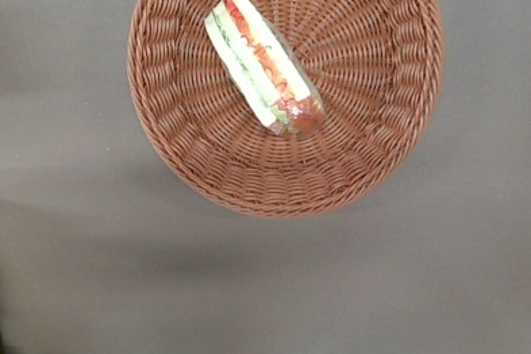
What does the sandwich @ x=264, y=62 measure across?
Close to 5cm.
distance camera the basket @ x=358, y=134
About 55cm.
